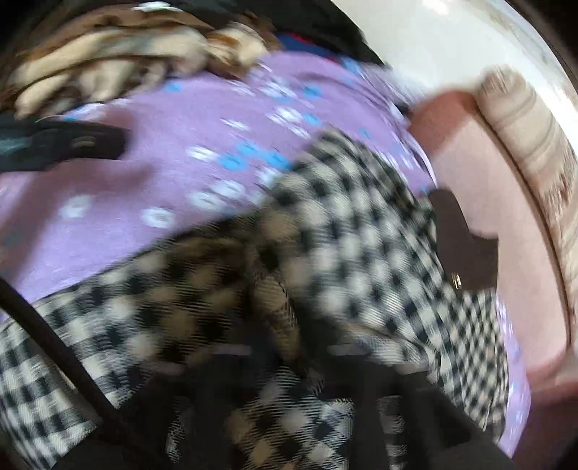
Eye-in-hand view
> What's the straight distance from point <231, 278> over to point <142, 106>? Answer in m. A rough figure will do.
0.22 m
> How far off is point <142, 106> from whoever took this picture? Answer in m. A rough figure will do.
0.17 m
> From the camera's point of view, which is nearer: point <328, 139> or point <262, 252>?
point <262, 252>
> How far is point <218, 76> to point <262, 252>? Answer in m. A rough figure will do.
0.28 m
> Estimate depth: point <231, 278>. Answer in m. A rough figure will do.
0.13 m
> Is it point <196, 189> or point <123, 313> that's closer to the camera?
point <123, 313>
> I'd like to know the distance between point <196, 189> and point <328, 139>. Answer in m. A rough figure will do.
0.13 m
